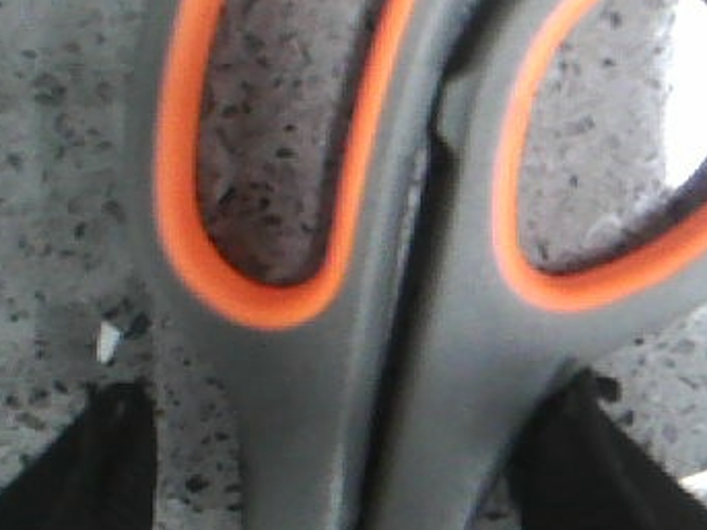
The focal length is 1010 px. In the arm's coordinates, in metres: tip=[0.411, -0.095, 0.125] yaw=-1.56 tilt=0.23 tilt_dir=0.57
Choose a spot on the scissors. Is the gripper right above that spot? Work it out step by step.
Scissors: at (442, 320)
Where the gripper would land: (350, 444)
Gap right in the picture ~ 0.010 m
Gap up in the picture ~ 0.016 m
Picture right, in the arm's axes = (cos(yaw), sin(yaw)) = (cos(-1.56), sin(-1.56)) = (0.011, -1.000)
Picture up, in the arm's axes = (-sin(yaw), cos(yaw)) = (1.000, 0.011)
Move = gap right * picture right + gap up * picture up = 0.010 * (0.011, -1.000) + 0.016 * (1.000, 0.011) = (0.016, -0.010) m
Target = tip + move = (0.411, -0.095) + (0.016, -0.010) = (0.427, -0.105) m
Length of the move = sqrt(0.016**2 + (-0.010)**2) = 0.019 m
Lined up (within 0.02 m)? 0.019 < 0.02, so yes
